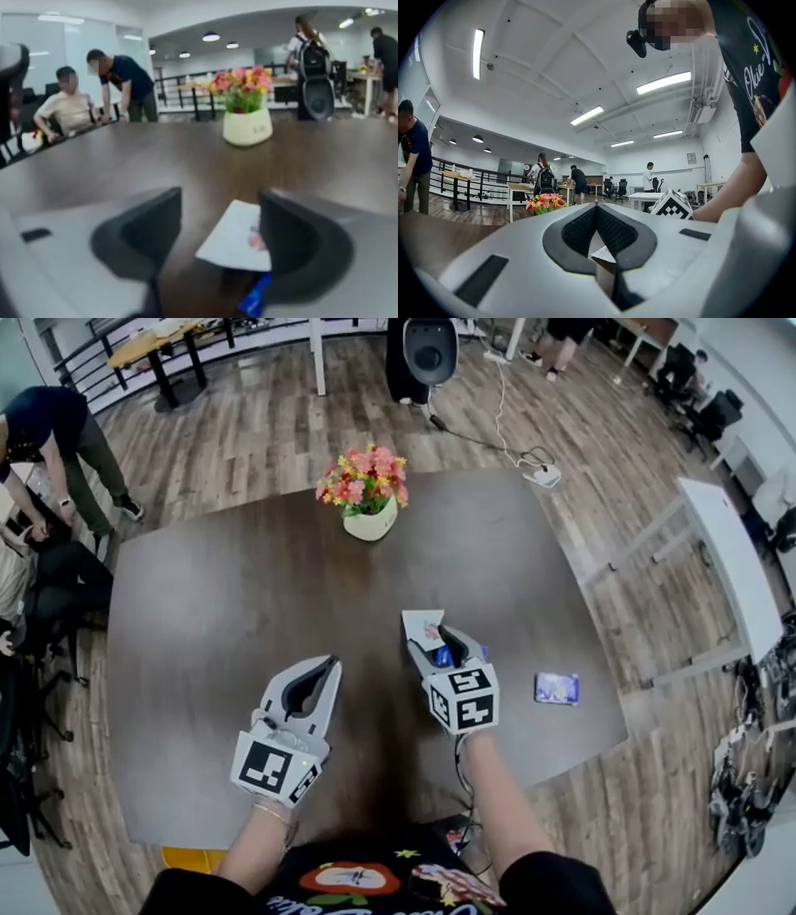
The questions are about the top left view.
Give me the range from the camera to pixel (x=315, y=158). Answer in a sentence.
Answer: It's about 27 cm away.
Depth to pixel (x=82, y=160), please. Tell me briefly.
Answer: Somewhere near 45 cm.
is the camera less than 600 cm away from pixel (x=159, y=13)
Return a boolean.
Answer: true
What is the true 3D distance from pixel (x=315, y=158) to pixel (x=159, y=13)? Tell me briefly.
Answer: About 440 cm, straight-line.
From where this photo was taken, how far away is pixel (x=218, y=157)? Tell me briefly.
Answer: Roughly 36 cm from the viewpoint.
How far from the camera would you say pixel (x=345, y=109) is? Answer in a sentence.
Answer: The depth is 225 cm.
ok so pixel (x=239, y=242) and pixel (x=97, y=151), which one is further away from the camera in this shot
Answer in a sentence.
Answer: I think pixel (x=97, y=151).
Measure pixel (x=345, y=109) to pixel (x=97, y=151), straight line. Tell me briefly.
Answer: 377 cm or so.
